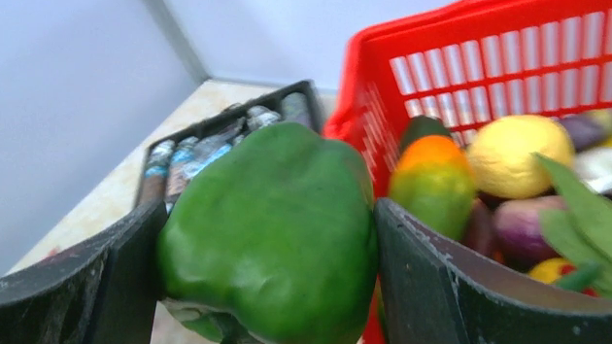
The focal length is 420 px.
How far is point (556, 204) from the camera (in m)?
0.311
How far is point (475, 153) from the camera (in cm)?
35.4
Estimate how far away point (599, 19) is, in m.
0.340
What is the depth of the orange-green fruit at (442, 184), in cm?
31.0
